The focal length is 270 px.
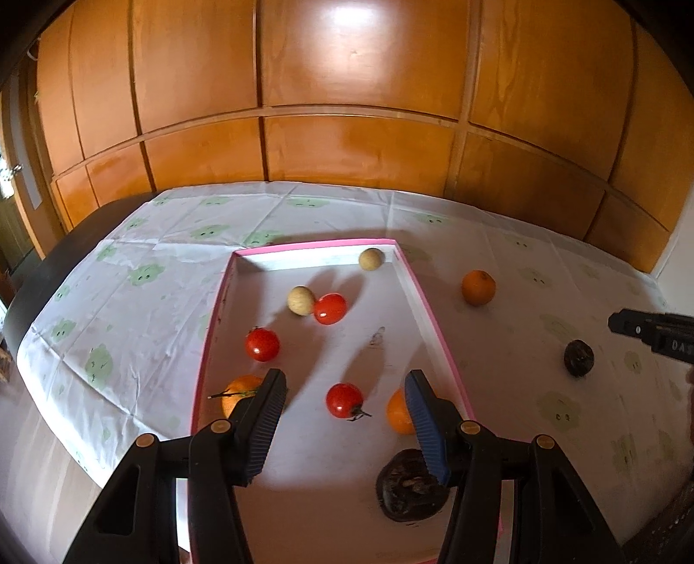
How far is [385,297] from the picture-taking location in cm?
27.0

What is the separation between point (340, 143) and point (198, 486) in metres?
0.53

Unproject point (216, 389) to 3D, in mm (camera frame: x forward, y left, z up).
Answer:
(183, 104, -84)

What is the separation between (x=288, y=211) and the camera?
408 mm

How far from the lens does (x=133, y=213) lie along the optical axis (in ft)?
1.52

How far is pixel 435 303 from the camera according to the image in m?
0.27

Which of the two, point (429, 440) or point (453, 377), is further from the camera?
point (453, 377)

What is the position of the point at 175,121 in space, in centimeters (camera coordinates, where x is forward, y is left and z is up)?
(45.3, 39.8, 39.0)

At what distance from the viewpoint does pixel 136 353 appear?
0.21 m

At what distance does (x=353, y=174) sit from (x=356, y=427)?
18.15 inches

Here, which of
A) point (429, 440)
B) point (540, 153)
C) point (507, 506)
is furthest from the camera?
point (540, 153)

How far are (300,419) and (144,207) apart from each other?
60.3 centimetres

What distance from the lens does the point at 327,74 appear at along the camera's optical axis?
14.85 inches

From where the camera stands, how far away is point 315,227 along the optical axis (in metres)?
0.37

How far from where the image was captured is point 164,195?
518mm

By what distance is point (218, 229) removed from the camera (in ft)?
1.22

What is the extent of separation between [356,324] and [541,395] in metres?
0.20

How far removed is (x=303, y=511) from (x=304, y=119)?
0.56 metres

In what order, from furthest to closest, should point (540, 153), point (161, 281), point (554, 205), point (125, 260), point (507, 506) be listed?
point (554, 205) → point (540, 153) → point (125, 260) → point (161, 281) → point (507, 506)

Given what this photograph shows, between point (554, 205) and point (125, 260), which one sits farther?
point (554, 205)

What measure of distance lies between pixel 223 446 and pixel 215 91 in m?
0.62

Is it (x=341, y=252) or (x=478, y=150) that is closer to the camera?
(x=341, y=252)

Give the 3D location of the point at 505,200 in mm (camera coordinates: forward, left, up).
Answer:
(467, -324, 173)
